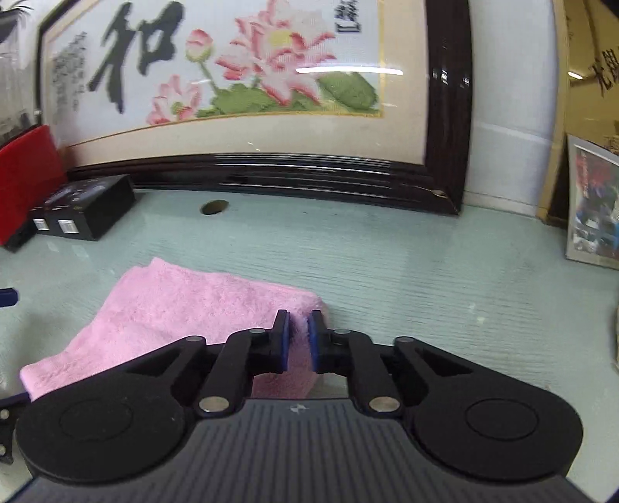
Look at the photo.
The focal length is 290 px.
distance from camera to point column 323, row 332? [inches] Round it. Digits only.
4
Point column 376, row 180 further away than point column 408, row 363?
yes
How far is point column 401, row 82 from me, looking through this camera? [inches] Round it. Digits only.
9
